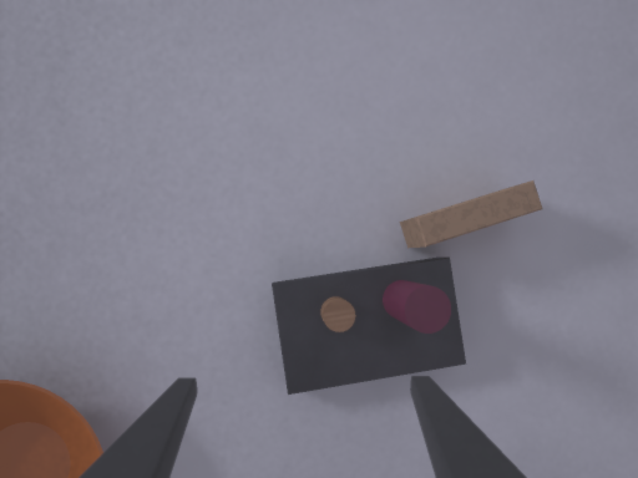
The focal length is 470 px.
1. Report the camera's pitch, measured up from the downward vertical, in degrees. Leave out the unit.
5
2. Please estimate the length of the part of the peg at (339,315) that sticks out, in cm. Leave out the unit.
1.4
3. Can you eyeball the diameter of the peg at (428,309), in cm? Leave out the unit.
1.8
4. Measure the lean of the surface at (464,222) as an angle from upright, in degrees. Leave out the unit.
90
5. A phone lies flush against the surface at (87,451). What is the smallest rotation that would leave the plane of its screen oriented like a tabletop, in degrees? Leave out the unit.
43
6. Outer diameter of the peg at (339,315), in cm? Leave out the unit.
1.4
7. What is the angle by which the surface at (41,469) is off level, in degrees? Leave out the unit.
0
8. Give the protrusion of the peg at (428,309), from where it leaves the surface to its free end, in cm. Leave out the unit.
3.9
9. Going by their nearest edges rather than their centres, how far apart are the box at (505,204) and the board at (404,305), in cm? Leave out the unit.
0.7
